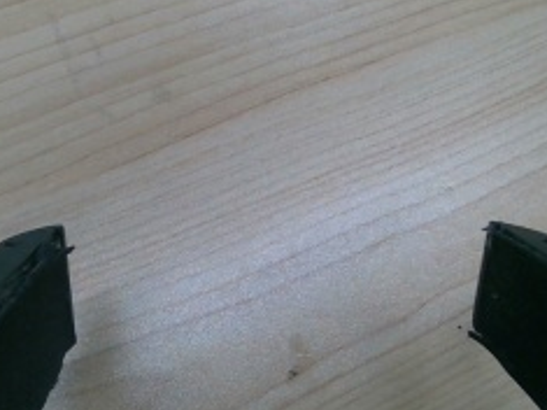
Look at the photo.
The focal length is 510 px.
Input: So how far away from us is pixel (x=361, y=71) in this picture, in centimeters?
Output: about 15.1 centimeters
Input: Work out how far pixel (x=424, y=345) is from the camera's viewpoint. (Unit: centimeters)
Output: about 12.0 centimeters
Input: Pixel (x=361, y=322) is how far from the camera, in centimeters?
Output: about 12.1 centimeters
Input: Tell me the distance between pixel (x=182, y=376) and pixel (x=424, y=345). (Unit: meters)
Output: about 0.056 meters
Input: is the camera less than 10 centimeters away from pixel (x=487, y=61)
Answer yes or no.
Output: no
